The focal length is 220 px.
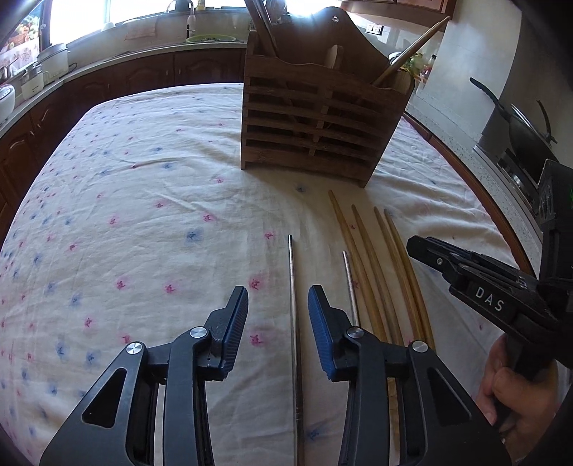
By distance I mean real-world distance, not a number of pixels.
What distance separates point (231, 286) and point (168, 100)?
14.63 inches

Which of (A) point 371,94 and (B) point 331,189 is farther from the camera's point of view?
(B) point 331,189

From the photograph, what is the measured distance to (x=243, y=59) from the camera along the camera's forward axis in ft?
2.912

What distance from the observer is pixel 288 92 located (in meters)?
0.155

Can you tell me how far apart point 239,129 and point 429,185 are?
0.292 metres

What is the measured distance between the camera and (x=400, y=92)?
0.467 feet

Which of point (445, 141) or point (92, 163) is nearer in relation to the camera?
point (92, 163)

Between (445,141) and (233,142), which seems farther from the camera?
(445,141)

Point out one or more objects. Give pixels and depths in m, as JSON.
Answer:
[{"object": "floral tablecloth", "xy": [143, 222], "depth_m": 0.160}, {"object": "metal chopstick", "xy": [294, 323], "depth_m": 0.133}]

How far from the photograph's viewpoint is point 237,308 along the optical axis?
0.098 meters

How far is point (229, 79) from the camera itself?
0.968 m

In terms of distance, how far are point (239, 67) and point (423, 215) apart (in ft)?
3.863

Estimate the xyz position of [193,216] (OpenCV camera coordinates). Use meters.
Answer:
(-0.067, -0.015, 0.171)

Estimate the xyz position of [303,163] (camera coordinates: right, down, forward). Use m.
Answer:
(0.028, -0.073, 0.215)

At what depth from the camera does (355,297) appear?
0.149m

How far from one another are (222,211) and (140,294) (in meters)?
0.093

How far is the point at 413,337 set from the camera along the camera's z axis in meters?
0.134

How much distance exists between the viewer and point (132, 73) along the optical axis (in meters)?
0.740
